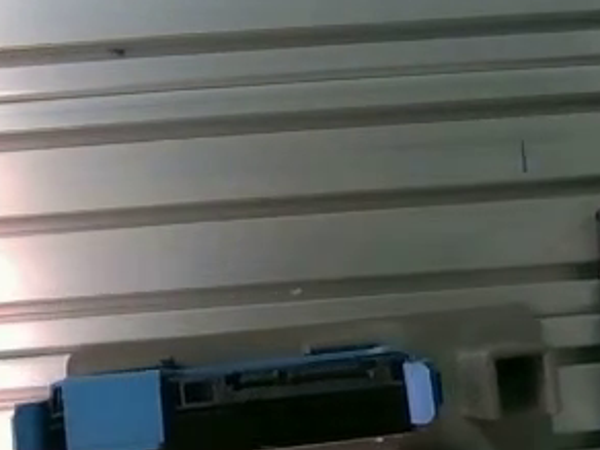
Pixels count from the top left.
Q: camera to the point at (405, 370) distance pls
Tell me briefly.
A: In camera coordinates, the point at (405, 370) has a depth of 0.215 m.
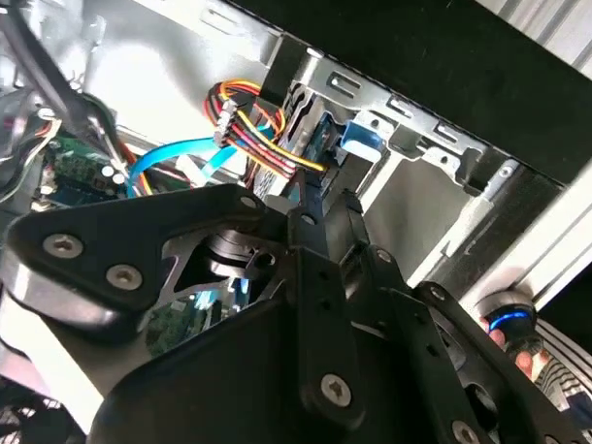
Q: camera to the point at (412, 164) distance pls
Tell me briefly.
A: In camera coordinates, the point at (412, 164) has a depth of 0.271 m.
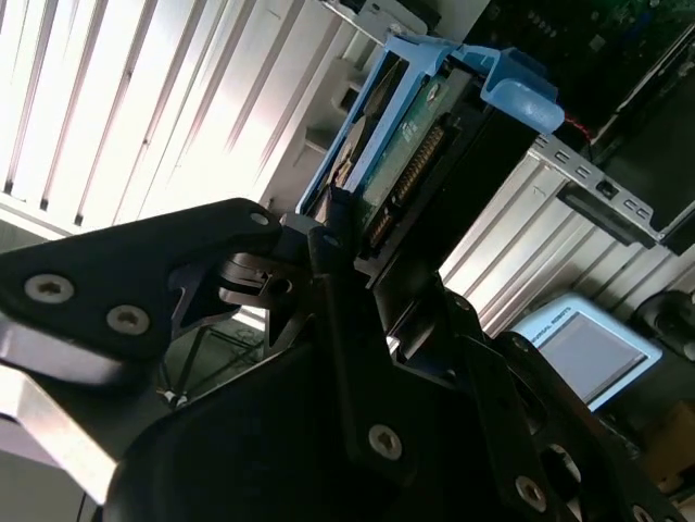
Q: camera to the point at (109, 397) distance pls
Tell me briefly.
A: In camera coordinates, the point at (109, 397) has a depth of 0.065 m.
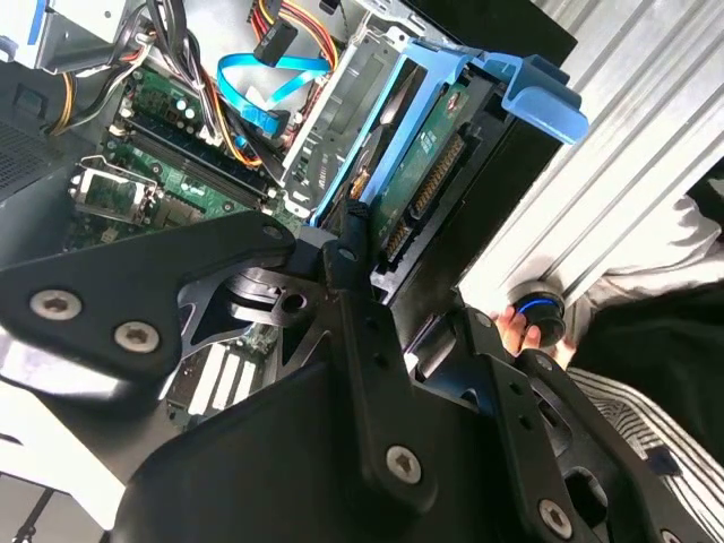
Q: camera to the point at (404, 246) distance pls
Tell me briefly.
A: In camera coordinates, the point at (404, 246) has a depth of 0.125 m.
